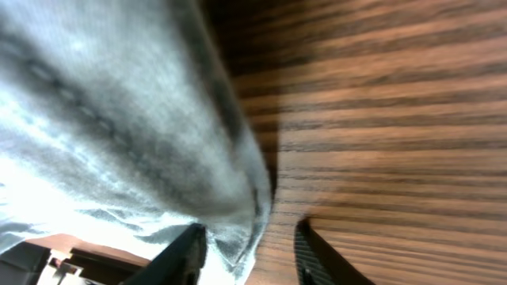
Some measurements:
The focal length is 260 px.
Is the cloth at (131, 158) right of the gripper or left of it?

Left for the cloth at (131, 158).

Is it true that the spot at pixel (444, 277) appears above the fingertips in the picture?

No.

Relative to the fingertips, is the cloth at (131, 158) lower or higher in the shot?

In the shot, the cloth at (131, 158) appears higher than the fingertips.

